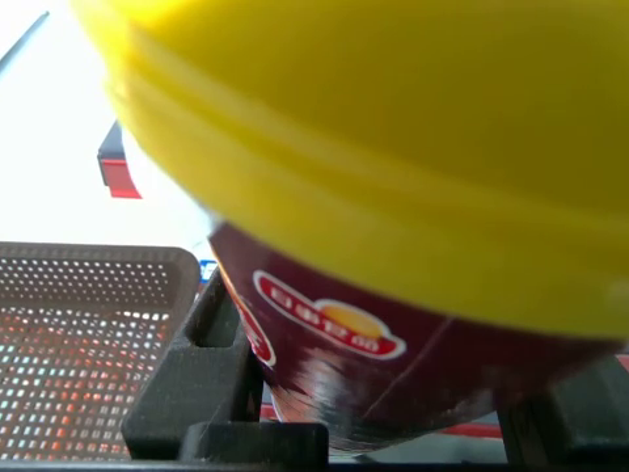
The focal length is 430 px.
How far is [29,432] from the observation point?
409 millimetres

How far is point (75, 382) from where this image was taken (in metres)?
0.431

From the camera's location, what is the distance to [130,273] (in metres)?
0.415

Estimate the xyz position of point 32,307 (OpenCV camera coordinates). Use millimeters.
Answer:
(-297, 76, 461)

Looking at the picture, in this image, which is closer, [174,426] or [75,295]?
[174,426]

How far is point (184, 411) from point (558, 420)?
0.197ft

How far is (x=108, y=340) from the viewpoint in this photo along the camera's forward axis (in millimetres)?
448

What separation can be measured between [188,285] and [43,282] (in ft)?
0.514

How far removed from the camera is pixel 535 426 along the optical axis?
70mm

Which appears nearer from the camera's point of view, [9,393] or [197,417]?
[197,417]

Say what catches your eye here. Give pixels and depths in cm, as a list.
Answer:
- cart basket (34, 328): 45.6 cm

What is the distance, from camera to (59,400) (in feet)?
1.385

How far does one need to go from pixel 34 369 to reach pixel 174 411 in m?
0.463

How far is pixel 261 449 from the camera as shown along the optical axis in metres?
0.063

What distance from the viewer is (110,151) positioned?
1.401ft

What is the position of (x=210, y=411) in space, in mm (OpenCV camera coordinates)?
(-17, 29, 70)

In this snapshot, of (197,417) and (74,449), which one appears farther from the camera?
(74,449)
